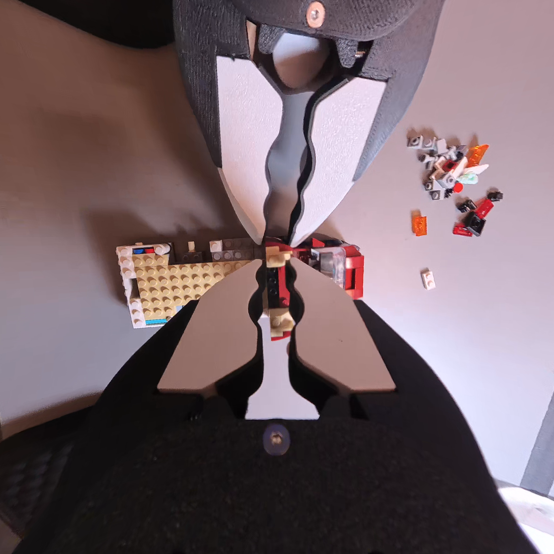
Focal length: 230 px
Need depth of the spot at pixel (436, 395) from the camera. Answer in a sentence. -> The spot at pixel (436, 395) lies at roughly 6.2 cm from the camera.
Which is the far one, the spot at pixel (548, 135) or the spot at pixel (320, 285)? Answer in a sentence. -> Of the spot at pixel (548, 135) and the spot at pixel (320, 285), the one sitting further away is the spot at pixel (548, 135).
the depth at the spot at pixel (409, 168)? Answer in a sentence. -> The spot at pixel (409, 168) is at a depth of 19.1 cm.
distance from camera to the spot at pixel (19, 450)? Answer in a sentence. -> The camera is separated from the spot at pixel (19, 450) by 20.0 cm.
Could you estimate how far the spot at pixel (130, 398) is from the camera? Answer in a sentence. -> In this image, the depth of the spot at pixel (130, 398) is roughly 6.1 cm.
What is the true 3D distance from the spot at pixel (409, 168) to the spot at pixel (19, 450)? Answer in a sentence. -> The segment joining the spot at pixel (409, 168) and the spot at pixel (19, 450) has a length of 40.8 cm.
